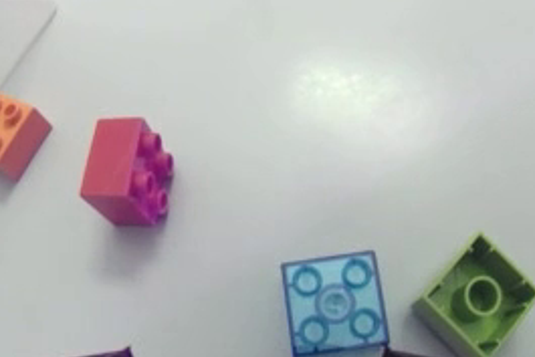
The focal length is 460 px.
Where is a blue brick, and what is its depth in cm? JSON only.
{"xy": [334, 303], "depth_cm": 14.4}
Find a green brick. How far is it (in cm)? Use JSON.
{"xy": [477, 297], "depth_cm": 14.2}
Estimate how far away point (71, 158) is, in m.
0.193
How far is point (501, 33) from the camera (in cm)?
18.8
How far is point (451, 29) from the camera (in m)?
0.192
